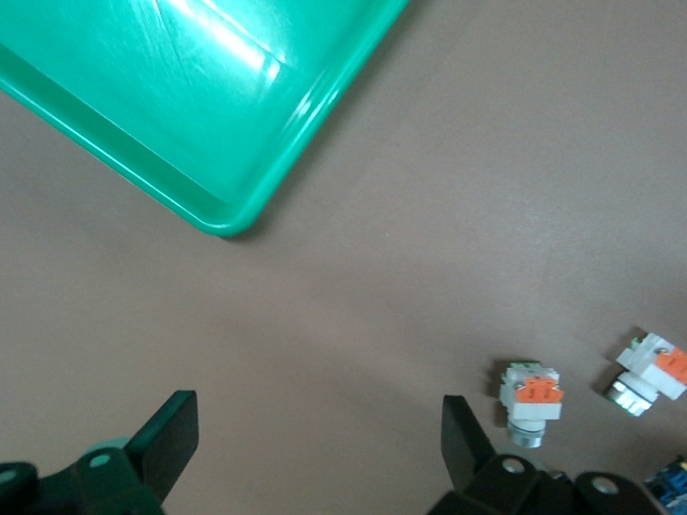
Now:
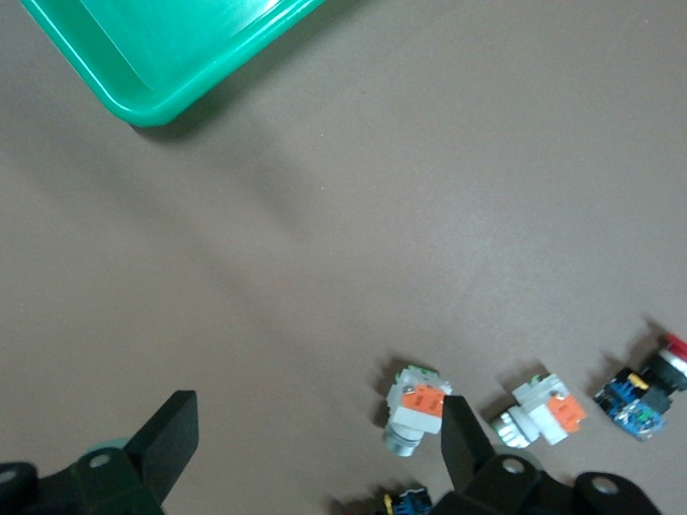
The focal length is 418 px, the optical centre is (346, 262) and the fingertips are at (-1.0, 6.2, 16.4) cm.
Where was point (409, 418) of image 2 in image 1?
[528, 412]
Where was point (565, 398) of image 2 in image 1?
[671, 353]
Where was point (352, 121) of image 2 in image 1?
[396, 171]
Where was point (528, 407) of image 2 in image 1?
[637, 370]
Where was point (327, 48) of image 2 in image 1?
[358, 120]
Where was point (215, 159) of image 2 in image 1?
[290, 241]
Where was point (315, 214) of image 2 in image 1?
[387, 258]
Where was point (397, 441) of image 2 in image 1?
[523, 435]
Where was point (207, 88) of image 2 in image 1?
[274, 187]
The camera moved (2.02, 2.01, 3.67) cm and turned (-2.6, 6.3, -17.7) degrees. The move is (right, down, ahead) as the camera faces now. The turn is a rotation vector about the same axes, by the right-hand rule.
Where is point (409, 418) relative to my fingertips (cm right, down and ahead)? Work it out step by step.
Same point in image 1: (528, 412)
Lens distortion: small, but the point shifts too little to triangulate reliably
Estimated depth ≈ 29.8 cm
Right of the camera ≈ 4.5 cm
Down from the camera ≈ 11.3 cm
Offset = (right, down, depth) - fingertips = (4.5, 11.3, 29.8) - (-1.0, 6.2, 16.4) = (5.5, 5.1, 13.4) cm
Would the fingertips close on that exact spot? no
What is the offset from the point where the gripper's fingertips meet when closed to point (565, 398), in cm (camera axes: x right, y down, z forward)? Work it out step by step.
Same point in image 1: (671, 353)
Lens distortion: small
Corrected for the turn = (671, 353) rotated by (2.6, -6.3, 17.7) degrees = (564, 408)
Shift in y = 408 - 398 = 10 px
Pixels from centre = 408 - 262 = 146 px
Depth = (focal length · move down - pixels from centre · move ahead) / shift = (418 · 2.01 - 146 · 3.67) / 10 = (840.18 - 535.82) / 10 = 304.36 / 10 = 30.4 cm
Right of the camera ≈ 16.1 cm
Down from the camera ≈ 10.1 cm
Offset = (right, down, depth) - fingertips = (16.1, 10.1, 30.4) - (-1.0, 6.2, 16.4) = (17.1, 3.9, 14.0) cm
Would the fingertips close on that exact spot? no
